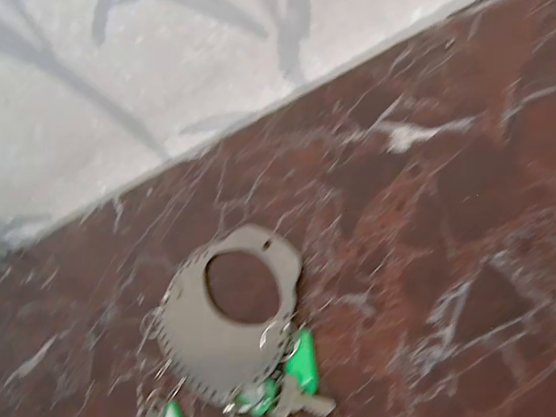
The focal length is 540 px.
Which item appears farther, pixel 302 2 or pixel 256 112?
pixel 256 112

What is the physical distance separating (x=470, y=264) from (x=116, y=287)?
378mm

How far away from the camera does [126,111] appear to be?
0.631 m

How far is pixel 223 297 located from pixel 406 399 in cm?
19.4

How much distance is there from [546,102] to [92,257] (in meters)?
0.498

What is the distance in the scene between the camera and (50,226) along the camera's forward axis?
30.71 inches

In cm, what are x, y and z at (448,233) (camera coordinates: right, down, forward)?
(10.1, 1.5, 31.3)

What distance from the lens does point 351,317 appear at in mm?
332

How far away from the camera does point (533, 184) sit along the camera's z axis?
11.42 inches

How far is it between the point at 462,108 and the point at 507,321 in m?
0.153

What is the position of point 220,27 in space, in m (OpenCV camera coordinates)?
(-0.050, -0.155, 0.526)

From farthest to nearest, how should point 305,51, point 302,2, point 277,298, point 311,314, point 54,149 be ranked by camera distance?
point 54,149 → point 305,51 → point 302,2 → point 277,298 → point 311,314

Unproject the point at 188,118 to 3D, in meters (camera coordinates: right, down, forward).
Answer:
(-0.094, -0.090, 0.622)

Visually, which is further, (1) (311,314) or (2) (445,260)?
(1) (311,314)

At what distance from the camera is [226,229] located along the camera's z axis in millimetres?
477

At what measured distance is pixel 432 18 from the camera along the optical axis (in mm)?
436

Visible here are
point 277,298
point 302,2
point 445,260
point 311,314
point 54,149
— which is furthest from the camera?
point 54,149

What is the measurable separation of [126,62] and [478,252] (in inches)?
16.53

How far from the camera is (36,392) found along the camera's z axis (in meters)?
0.560

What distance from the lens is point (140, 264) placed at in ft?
1.801

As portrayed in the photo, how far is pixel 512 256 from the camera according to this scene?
0.276 metres

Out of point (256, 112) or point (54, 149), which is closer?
point (256, 112)

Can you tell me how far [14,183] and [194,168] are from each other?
1.047 feet
